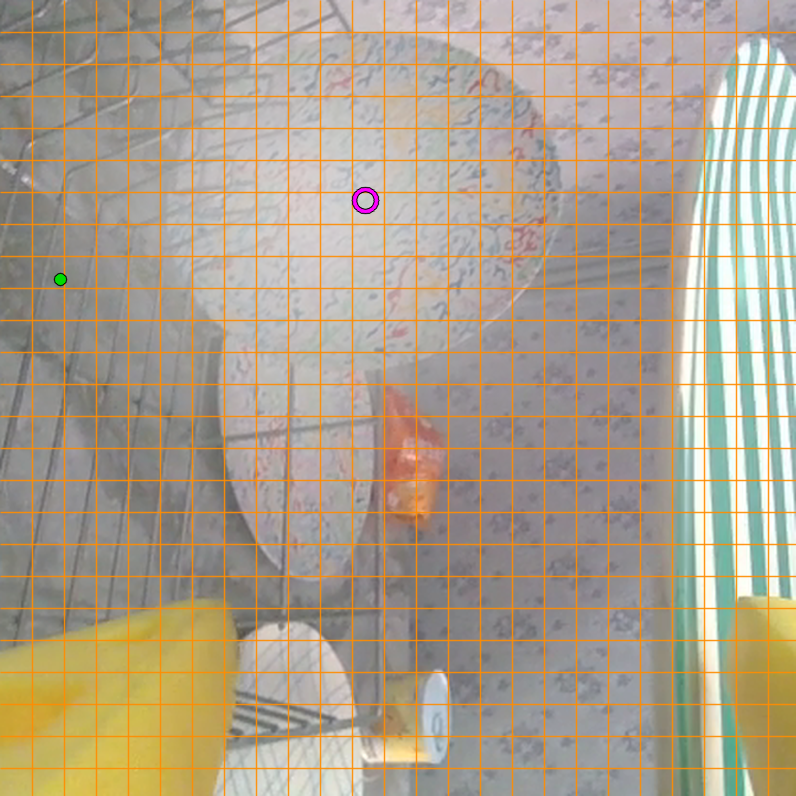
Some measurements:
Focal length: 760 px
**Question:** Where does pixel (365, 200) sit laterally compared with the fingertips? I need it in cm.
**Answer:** 7 cm left to line up with pixel (365, 200).

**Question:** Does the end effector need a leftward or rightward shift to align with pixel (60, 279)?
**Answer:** It's left for pixel (60, 279).

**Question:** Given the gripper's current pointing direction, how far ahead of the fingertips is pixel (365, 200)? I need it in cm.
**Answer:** About 41 cm, forward only.

